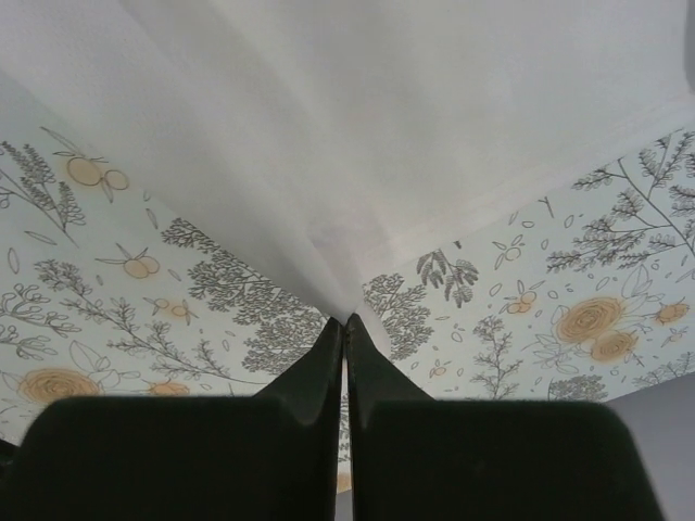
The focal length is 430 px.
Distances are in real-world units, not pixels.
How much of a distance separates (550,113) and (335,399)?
14.5cm

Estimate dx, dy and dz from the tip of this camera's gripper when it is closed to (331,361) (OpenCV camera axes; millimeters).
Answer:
(-2, 3, -53)

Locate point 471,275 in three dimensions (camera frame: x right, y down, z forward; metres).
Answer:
(0.062, 0.005, 0.215)

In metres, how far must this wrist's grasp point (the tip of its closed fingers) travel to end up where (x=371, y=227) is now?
0.052

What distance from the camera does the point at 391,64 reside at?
0.144 metres

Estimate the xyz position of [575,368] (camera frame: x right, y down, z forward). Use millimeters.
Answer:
(153, 70, 285)

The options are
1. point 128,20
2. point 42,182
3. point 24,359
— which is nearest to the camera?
point 128,20

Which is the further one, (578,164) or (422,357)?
(422,357)

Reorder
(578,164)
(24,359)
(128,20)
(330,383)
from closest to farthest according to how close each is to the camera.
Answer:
(330,383)
(128,20)
(578,164)
(24,359)

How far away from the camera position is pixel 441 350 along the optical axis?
0.252m

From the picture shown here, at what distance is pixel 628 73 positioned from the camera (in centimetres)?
15.7

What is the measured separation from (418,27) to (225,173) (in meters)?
0.083

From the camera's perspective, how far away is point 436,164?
0.170m

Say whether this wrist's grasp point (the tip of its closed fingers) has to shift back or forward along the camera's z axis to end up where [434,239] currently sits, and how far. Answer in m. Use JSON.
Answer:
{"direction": "forward", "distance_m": 0.046}

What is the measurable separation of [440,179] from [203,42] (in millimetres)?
99

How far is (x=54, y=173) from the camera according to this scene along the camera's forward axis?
0.153 m

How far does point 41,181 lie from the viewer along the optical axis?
15.5cm

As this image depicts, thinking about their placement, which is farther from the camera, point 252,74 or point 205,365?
point 205,365

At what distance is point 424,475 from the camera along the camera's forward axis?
0.030 m

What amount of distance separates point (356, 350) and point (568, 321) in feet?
0.642

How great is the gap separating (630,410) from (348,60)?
35.2 centimetres

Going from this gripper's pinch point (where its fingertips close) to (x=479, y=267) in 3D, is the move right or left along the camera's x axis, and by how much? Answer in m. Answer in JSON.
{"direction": "right", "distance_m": 0.067}

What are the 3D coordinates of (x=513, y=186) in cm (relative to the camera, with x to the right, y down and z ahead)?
(7.1, -3.4, 18.2)

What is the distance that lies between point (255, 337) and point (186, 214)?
81mm

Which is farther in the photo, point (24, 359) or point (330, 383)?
point (24, 359)

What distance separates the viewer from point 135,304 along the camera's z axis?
0.199 m

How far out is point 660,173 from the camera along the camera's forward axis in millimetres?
189
